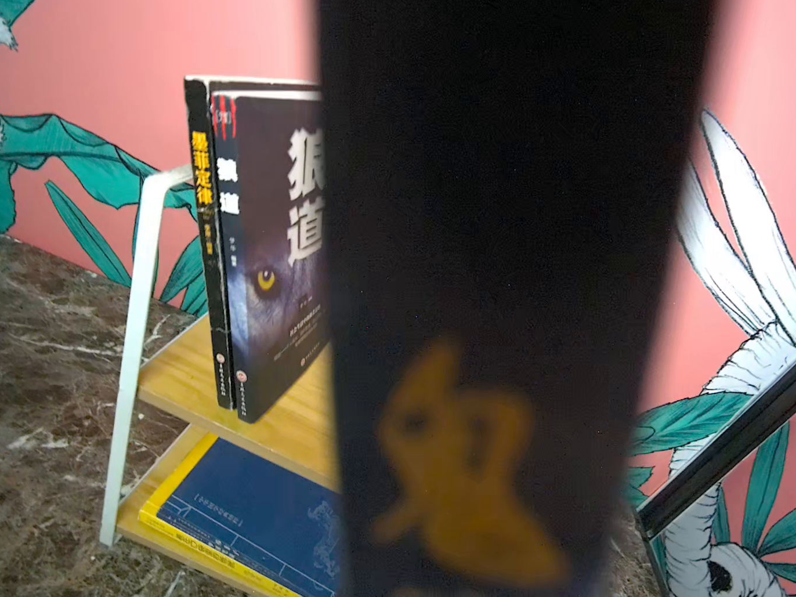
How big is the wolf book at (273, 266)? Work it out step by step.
Actual span: about 21.1 cm
Opposite edges: (264, 88), (281, 395)
Span in pixels = sqrt((281 - 264)^2 + (395 - 88)^2) = 307 px
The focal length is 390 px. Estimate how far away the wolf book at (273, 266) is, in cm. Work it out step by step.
Depth = focal length * actual span / span in pixels = 390 * 21.1 / 307 = 26.8 cm
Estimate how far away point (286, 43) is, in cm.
47.0
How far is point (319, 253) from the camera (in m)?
0.326
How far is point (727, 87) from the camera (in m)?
0.460
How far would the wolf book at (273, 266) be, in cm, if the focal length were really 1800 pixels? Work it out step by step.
Depth = focal length * actual span / span in pixels = 1800 * 21.1 / 307 = 123.7 cm
